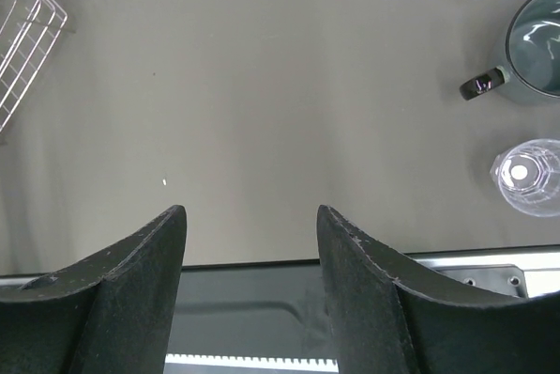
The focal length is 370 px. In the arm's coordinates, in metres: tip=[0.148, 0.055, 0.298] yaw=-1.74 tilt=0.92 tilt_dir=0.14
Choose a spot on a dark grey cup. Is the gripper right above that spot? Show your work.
Dark grey cup: at (535, 50)
Going straight down, the gripper lands at: (346, 178)
Offset right in the picture ≈ 0.180 m
Offset up in the picture ≈ 0.129 m
Picture right, in the arm's axes = (cos(yaw), sin(yaw)) = (cos(-1.74), sin(-1.74)) = (-0.168, -0.986)
Picture up, in the arm's axes = (-sin(yaw), cos(yaw)) = (0.986, -0.168)
Move = offset right * picture right + offset up * picture up = 0.180 * (-0.168, -0.986) + 0.129 * (0.986, -0.168) = (0.097, -0.199) m
Target = tip + move = (0.148, 0.055) + (0.097, -0.199) = (0.245, -0.144) m
Distance to move = sqrt(0.097^2 + (-0.199)^2) = 0.221 m
Lined up (within 0.02 m)? 0.221 >= 0.02, so no
